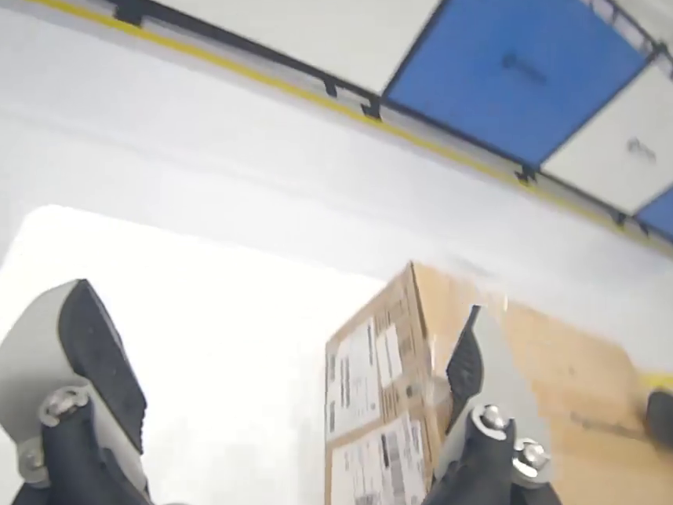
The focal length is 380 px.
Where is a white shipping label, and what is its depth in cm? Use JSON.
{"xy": [353, 378], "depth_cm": 37.1}
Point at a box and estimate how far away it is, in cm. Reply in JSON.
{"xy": [624, 491], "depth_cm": 28.7}
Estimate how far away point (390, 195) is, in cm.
202.4
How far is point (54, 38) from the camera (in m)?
1.58
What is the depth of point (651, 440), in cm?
33.8
